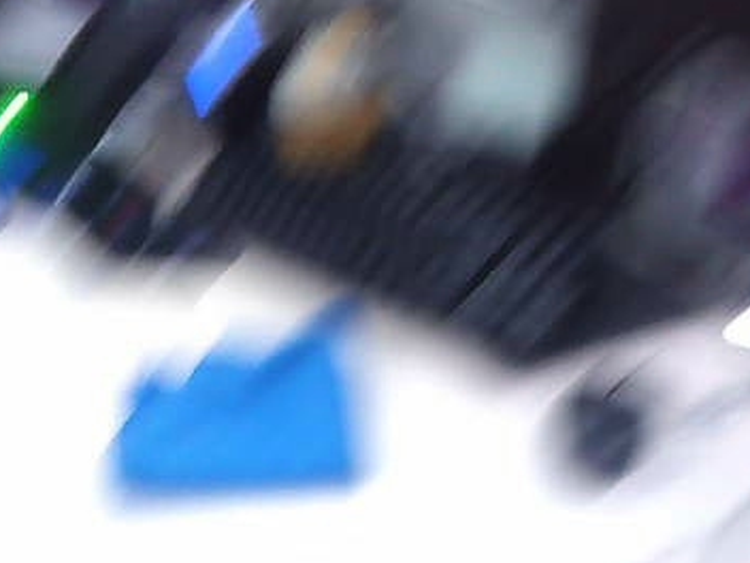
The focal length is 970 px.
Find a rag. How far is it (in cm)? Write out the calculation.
Position in the image: (243, 425)
Edge pixels: (131, 402), (353, 391)
Size in the image = √((353 − 131)² + (402 − 391)²) = 222 px
Real size ≈ 15.3 cm
Distance from the camera = focal length × real size ÷ size in the image = 970 × 15.3 ÷ 222 = 66.9 cm
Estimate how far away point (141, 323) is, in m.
0.755
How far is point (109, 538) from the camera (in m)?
0.593
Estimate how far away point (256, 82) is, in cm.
90.5
